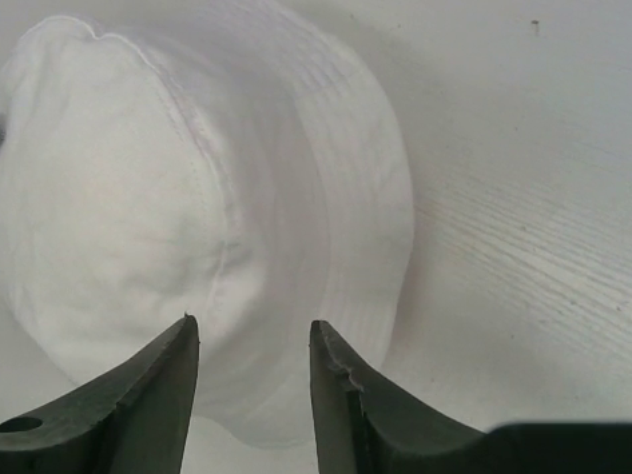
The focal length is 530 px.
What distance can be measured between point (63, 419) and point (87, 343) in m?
0.12

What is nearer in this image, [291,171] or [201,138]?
[201,138]

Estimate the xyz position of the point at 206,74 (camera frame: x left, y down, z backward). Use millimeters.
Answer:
(41, -61, -198)

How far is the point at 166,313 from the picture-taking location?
0.601 feet

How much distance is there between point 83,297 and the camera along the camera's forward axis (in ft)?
0.59

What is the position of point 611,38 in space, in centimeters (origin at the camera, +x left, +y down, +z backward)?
(-18.1, -12.2, -34.4)

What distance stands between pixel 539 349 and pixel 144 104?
0.28m

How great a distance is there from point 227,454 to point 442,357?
0.19m

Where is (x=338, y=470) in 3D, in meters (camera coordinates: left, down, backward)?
(-0.004, 0.039, -0.086)

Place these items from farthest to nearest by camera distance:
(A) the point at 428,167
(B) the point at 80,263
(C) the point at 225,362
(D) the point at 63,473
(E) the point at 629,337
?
(A) the point at 428,167 > (E) the point at 629,337 > (C) the point at 225,362 > (B) the point at 80,263 > (D) the point at 63,473

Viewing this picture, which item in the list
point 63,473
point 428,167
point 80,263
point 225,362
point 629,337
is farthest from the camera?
point 428,167

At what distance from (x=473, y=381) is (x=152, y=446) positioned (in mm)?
294

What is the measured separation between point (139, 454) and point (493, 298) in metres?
0.30

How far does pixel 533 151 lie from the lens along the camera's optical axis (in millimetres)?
351

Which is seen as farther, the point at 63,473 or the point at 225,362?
the point at 225,362

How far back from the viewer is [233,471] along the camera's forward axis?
39.8 centimetres

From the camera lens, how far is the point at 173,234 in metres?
0.18

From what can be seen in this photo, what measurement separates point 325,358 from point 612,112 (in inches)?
12.03

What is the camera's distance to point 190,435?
413 mm

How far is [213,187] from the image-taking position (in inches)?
6.94

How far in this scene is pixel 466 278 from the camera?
0.36 meters

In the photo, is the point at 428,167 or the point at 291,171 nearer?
the point at 291,171

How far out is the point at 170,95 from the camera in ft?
0.59
